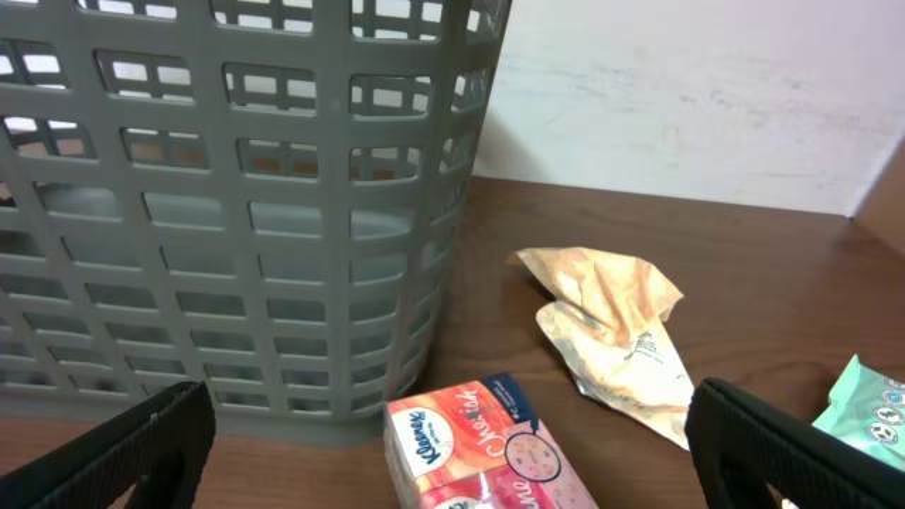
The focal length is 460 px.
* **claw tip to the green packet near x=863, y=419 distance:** 33.4 centimeters
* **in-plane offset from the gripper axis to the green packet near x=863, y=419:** 26.2 centimeters to the right, then 14.5 centimeters down
